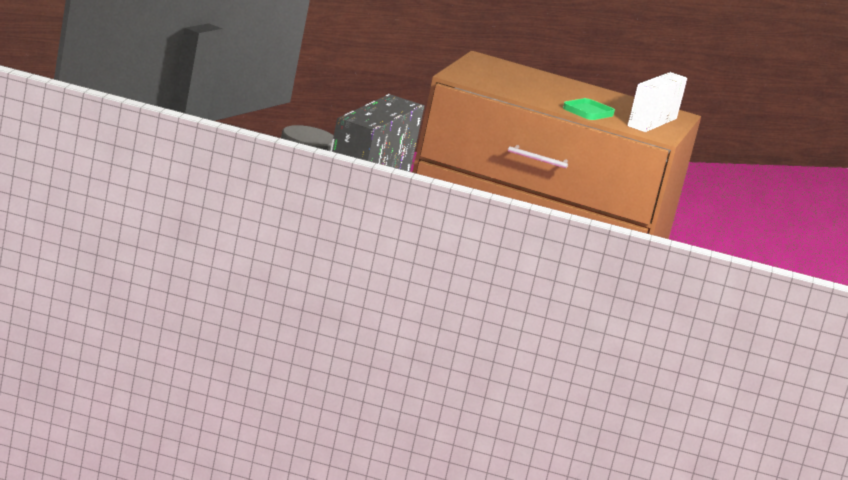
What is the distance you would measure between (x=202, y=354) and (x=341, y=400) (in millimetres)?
181

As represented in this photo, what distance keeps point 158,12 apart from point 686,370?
0.884 m

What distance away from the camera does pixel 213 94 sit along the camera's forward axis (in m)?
2.937

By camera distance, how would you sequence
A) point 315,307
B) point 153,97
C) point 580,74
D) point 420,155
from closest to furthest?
point 315,307 → point 153,97 → point 420,155 → point 580,74

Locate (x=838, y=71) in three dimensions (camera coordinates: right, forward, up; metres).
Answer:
(1.460, 7.201, 0.594)

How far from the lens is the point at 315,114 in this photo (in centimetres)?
630.6

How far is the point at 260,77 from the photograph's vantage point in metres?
3.028

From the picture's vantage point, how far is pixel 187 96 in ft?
9.306

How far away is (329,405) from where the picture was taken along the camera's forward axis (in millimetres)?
2498

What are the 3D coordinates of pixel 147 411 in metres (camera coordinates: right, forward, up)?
(-0.345, 2.548, -0.214)

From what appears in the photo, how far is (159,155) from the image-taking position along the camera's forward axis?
2.439 meters

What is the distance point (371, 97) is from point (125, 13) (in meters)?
3.691

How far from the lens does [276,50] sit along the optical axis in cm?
303.9

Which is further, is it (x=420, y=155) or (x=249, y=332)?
(x=420, y=155)

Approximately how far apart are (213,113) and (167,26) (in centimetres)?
20.8

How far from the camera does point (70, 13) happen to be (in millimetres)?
2593

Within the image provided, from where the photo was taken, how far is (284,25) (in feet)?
9.953

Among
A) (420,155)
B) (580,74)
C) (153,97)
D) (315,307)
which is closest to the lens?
(315,307)

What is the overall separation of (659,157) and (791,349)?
1738 millimetres

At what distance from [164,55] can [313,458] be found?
63.0cm

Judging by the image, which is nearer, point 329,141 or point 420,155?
point 329,141

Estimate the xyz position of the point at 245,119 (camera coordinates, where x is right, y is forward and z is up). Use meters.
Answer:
(-0.541, 6.202, 0.366)

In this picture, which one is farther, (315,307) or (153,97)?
(153,97)
